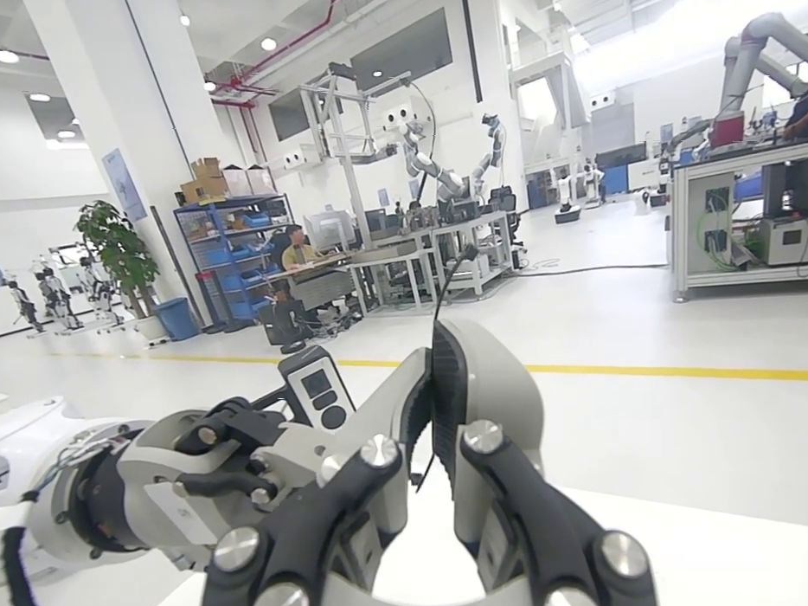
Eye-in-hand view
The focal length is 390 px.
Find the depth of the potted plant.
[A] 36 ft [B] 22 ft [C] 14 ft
C
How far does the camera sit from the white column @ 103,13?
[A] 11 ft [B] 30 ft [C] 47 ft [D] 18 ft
A
